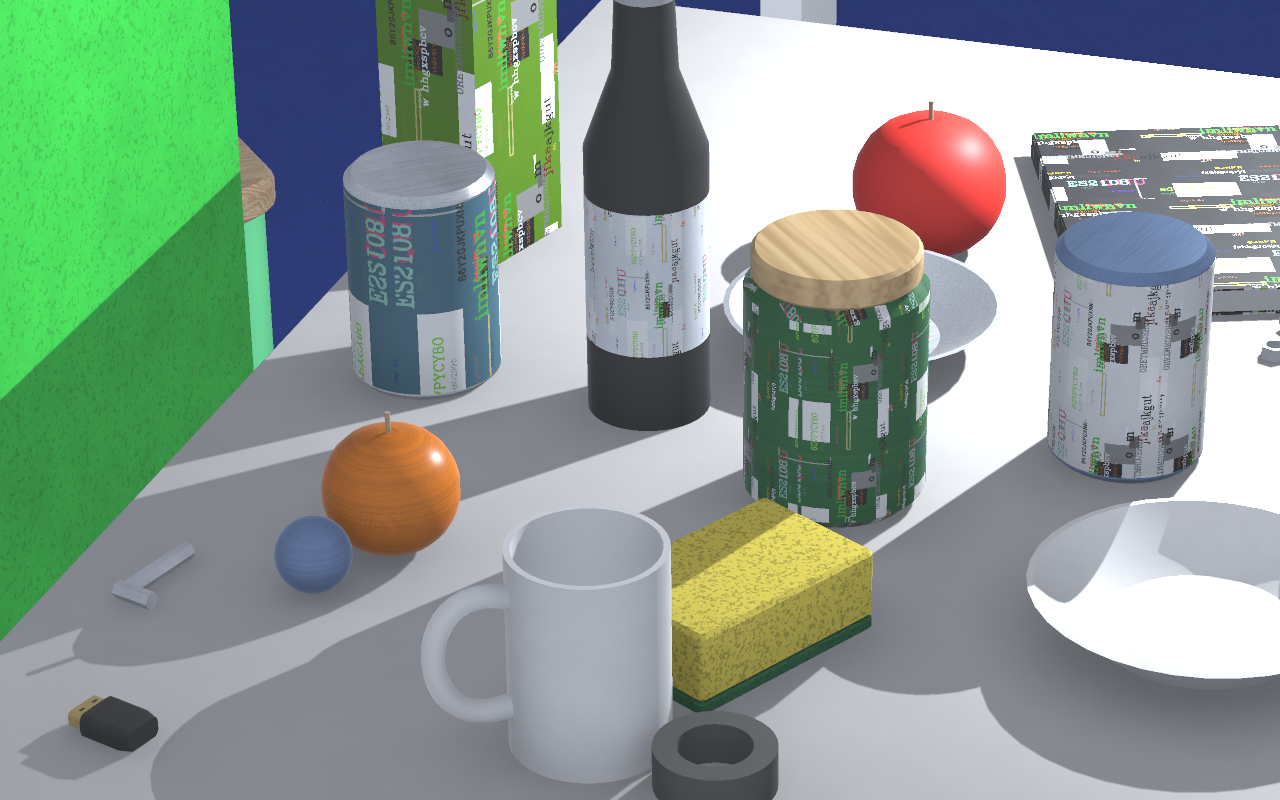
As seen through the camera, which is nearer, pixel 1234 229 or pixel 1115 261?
pixel 1115 261

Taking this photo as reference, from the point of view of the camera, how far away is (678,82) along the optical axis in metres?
1.787

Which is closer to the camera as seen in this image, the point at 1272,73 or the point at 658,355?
the point at 658,355

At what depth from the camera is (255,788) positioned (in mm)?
1580

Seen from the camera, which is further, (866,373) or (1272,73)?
(1272,73)

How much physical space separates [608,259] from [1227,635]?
1.150ft

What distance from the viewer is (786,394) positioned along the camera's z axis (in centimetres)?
173.3

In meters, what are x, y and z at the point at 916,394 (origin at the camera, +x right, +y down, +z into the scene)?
(0.126, -0.003, 1.747)

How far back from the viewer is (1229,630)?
1.672m

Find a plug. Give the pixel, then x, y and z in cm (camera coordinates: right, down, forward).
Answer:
[114,723], at (-22.0, 13.6, 160.4)

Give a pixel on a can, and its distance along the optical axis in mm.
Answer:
[1130,346], 1760 mm

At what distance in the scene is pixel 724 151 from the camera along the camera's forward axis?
2138 millimetres

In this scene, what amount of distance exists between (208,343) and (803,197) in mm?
559

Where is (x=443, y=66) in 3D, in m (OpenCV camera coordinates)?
(-0.101, -0.171, 1.959)

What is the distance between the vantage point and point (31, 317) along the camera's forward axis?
224.6 centimetres

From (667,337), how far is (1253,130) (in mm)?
454

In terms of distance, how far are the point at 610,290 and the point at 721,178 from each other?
11.83 inches

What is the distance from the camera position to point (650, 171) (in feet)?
5.854

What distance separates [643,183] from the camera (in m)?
1.787
